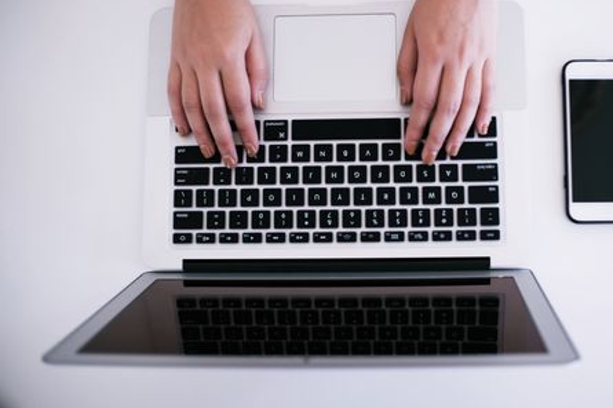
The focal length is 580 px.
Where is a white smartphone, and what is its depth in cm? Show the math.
Pixel: (604, 141)
Edge pixels: (601, 59), (608, 221)
Apparent size = sqrt((608 - 601)**2 + (221 - 59)**2) = 162 px
Physical size ~ 13.4 cm
Depth = focal length * physical size / apparent size = 580 * 13.4 / 162 = 48.0 cm
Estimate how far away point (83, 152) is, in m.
0.496
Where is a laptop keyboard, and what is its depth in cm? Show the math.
Pixel: (338, 189)
Edge pixels: (175, 192), (497, 184)
Apparent size = sqrt((497 - 175)**2 + (192 - 184)**2) = 322 px
Physical size ~ 25.7 cm
Depth = focal length * physical size / apparent size = 580 * 25.7 / 322 = 46.3 cm
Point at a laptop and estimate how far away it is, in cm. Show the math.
Pixel: (334, 222)
Edge pixels: (44, 359), (524, 185)
Apparent size = sqrt((524 - 44)**2 + (359 - 185)**2) = 511 px
Physical size ~ 40.4 cm
Depth = focal length * physical size / apparent size = 580 * 40.4 / 511 = 45.9 cm
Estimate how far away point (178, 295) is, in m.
0.441
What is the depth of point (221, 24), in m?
0.460
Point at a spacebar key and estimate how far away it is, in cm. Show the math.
Pixel: (347, 130)
Edge pixels: (294, 130), (400, 128)
Apparent size = sqrt((400 - 294)**2 + (130 - 128)**2) = 106 px
Physical size ~ 8.5 cm
Depth = focal length * physical size / apparent size = 580 * 8.5 / 106 = 46.5 cm
